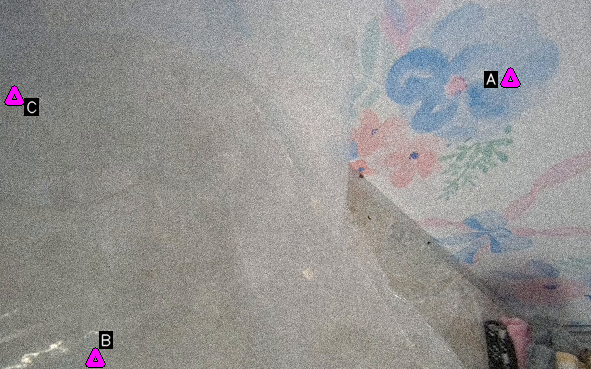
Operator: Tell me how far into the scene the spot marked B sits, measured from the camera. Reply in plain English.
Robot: About 16.2 cm.
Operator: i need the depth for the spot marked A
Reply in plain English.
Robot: 32.4 cm or so.
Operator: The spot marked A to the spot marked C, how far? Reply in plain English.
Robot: Best guess: 40.8 cm.
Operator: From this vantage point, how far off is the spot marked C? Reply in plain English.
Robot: The depth is 18.2 cm.
